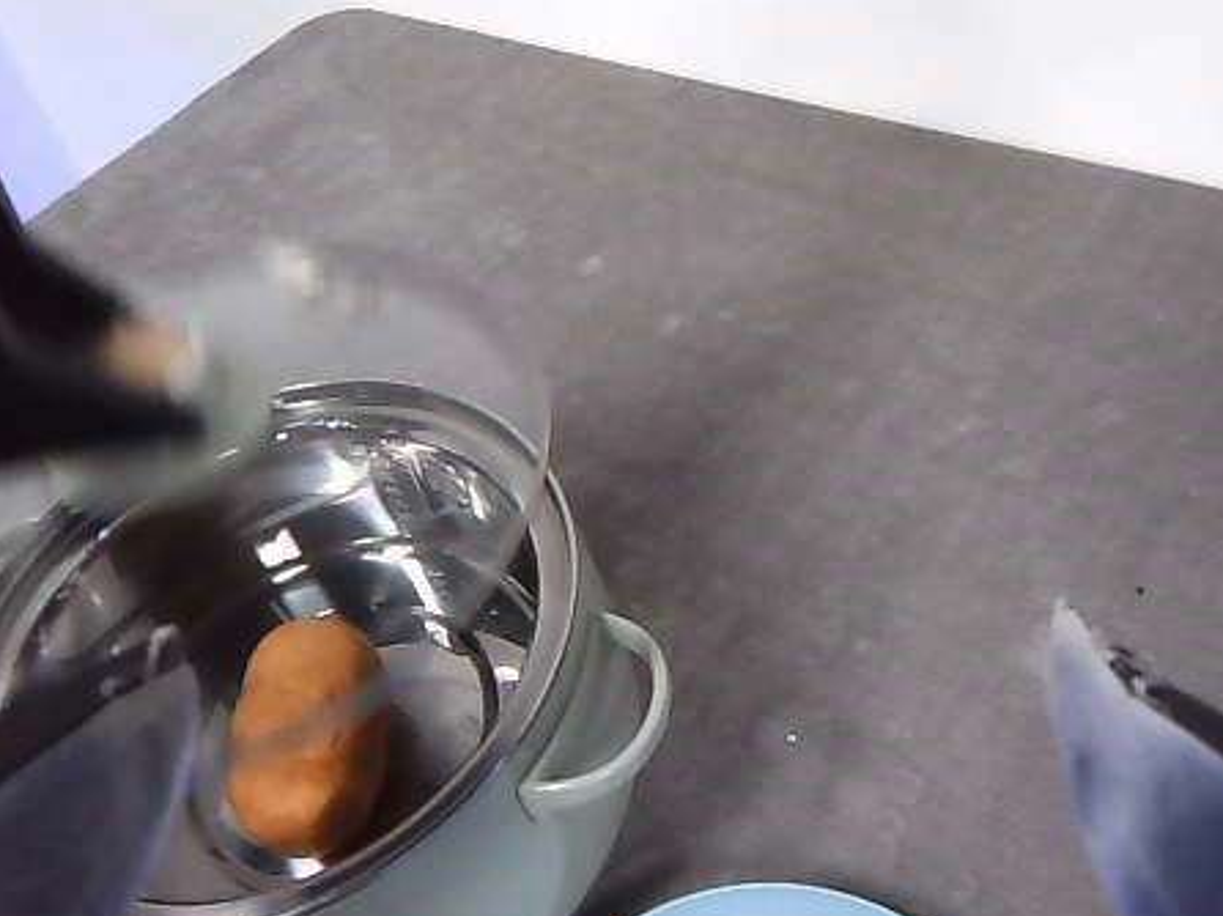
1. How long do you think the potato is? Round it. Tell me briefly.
Approximately 9 centimetres.
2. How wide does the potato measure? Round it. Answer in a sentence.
My estimate is 6 centimetres.
